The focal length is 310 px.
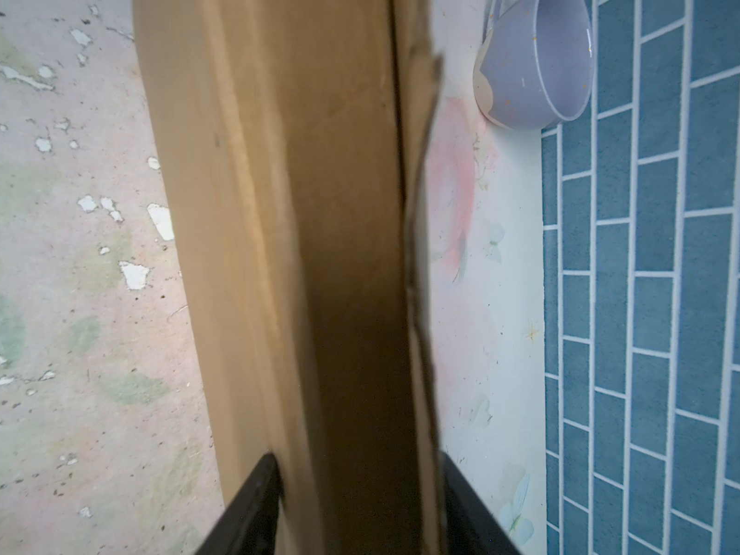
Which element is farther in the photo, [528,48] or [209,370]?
[528,48]

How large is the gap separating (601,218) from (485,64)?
253 mm

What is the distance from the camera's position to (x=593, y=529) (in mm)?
487

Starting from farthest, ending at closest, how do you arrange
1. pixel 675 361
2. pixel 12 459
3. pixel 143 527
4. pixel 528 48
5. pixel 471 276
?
pixel 675 361 → pixel 471 276 → pixel 528 48 → pixel 143 527 → pixel 12 459

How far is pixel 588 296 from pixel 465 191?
25.3cm

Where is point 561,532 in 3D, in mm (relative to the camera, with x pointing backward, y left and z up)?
(-526, -318, -398)

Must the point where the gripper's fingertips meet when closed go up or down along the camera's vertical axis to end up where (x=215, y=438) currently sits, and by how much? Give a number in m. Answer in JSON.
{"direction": "down", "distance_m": 0.046}

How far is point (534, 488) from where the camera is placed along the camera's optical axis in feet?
1.573

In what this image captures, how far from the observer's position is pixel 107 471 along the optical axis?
6.63 inches

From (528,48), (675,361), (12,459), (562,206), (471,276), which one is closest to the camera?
(12,459)

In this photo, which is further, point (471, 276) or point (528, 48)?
point (471, 276)

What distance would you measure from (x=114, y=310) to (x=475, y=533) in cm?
20.3

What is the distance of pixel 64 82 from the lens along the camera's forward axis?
0.158 m

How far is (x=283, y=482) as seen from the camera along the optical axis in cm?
8.1

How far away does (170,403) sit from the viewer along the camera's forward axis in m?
0.188

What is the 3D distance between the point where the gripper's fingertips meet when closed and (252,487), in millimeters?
29

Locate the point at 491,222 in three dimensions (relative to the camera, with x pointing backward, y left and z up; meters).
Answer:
(-0.390, -0.145, 0.060)

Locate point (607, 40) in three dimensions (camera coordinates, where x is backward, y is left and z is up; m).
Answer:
(-0.419, -0.290, 0.273)

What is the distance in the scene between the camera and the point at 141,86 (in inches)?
7.00

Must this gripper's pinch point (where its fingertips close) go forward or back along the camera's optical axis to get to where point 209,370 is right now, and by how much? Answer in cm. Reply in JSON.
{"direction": "forward", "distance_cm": 8.5}

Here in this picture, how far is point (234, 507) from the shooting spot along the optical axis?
0.226ft

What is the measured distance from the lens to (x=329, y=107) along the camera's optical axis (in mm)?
62

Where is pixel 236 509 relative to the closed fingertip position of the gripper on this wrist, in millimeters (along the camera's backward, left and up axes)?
(24, 24, 4)

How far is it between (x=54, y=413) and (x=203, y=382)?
74mm

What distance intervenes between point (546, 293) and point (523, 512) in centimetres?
30.7

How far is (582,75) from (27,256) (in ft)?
1.575

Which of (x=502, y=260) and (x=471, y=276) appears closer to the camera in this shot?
(x=471, y=276)
